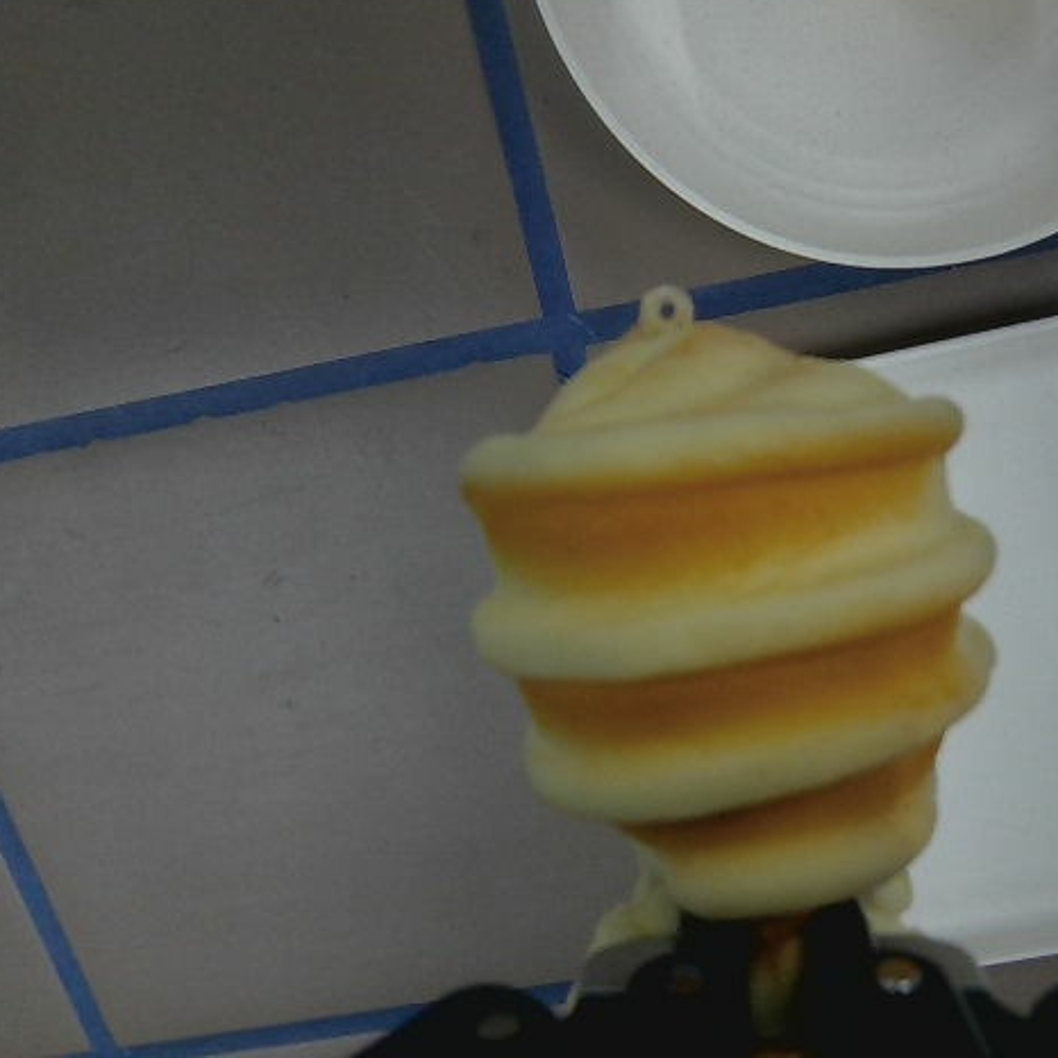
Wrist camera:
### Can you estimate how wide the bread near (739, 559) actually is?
Somewhere near 5.6 centimeters.

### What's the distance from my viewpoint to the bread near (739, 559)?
About 10.5 centimeters.

